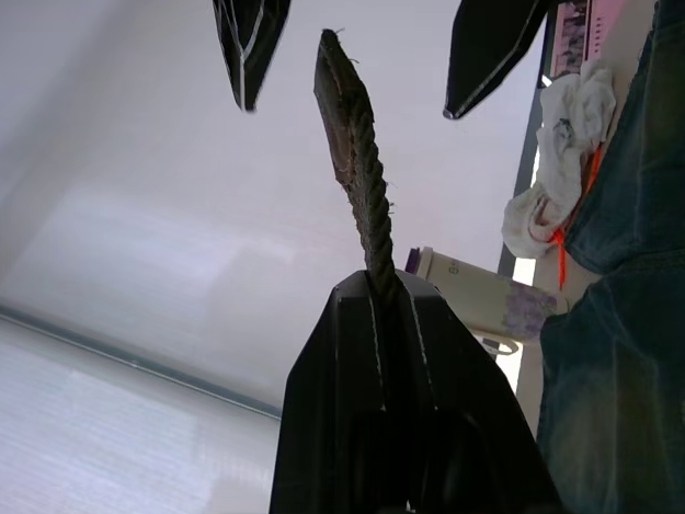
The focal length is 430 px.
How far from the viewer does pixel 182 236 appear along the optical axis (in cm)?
90.2

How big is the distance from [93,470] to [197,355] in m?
0.240

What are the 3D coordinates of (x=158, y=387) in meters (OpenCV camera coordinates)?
(-0.325, 0.230, 0.760)

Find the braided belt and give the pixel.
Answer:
[362, 160]

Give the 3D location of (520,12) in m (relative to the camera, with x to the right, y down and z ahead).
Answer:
(0.048, -0.066, 0.116)

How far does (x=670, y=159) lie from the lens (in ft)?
1.121

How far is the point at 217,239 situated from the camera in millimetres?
894

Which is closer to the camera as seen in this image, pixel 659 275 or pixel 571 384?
pixel 659 275

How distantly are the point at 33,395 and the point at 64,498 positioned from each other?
186mm

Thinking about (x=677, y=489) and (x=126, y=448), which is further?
(x=126, y=448)

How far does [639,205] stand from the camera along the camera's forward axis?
0.368 m

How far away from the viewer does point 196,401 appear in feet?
2.461

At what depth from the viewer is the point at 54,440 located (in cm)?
72.2

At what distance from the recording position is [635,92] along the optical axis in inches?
18.03

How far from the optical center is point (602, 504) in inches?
12.19

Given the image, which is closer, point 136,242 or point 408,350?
point 408,350

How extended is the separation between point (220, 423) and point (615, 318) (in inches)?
24.51

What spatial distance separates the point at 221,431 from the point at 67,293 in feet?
1.447
